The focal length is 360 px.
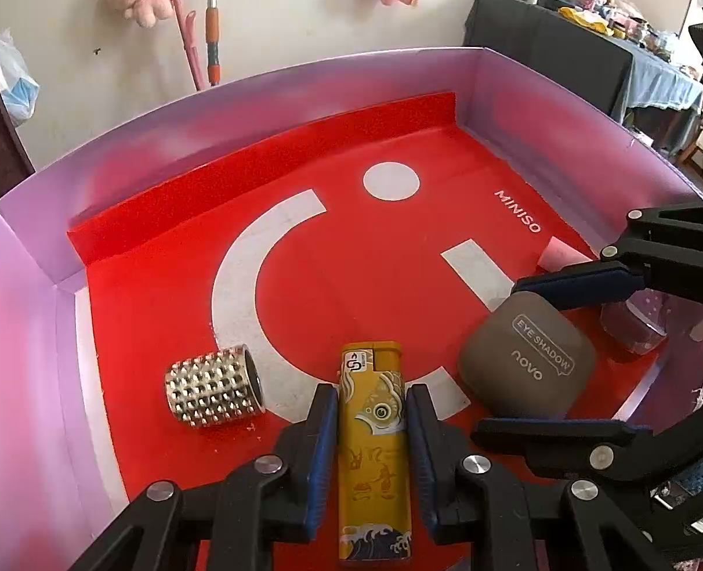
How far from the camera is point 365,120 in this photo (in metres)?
0.201

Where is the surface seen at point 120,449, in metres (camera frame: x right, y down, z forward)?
(-0.094, 0.064, 0.111)

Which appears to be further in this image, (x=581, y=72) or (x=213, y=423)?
(x=581, y=72)

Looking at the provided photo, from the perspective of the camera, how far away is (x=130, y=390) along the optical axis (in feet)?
0.415

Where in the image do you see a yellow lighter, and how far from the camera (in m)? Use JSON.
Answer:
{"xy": [373, 457], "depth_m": 0.102}

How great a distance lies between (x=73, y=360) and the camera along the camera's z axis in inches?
5.24

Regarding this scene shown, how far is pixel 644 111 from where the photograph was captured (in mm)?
1304

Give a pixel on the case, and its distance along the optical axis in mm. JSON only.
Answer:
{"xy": [524, 364], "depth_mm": 116}

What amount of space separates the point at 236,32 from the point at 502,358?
1.091 meters

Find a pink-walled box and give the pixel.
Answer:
(25, 312)

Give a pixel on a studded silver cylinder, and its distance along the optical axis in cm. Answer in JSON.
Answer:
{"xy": [213, 387], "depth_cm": 10.6}

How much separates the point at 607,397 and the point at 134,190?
9.72 inches

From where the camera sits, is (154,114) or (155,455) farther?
(154,114)

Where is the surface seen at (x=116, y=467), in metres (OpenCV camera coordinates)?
(-0.095, 0.070, 0.106)

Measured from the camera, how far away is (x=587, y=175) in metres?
0.173

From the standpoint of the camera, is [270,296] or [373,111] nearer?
[270,296]

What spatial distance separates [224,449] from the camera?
0.115 metres

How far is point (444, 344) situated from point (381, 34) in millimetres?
1242

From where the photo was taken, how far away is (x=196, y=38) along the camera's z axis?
723 millimetres

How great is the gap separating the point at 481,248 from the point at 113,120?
3.667 feet

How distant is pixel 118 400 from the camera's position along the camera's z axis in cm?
12.3

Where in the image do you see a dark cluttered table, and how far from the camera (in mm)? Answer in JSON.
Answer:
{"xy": [547, 51], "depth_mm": 863}
